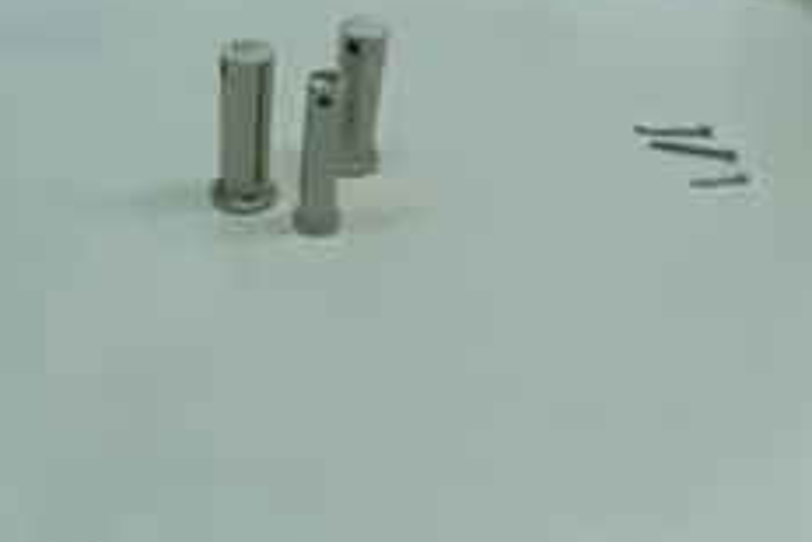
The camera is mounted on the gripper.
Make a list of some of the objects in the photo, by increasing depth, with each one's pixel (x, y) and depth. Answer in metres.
- silver metal cylinder: [316, 211]; 0.272 m
- silver metal cylinder: [362, 40]; 0.273 m
- silver metal cylinder: [243, 187]; 0.275 m

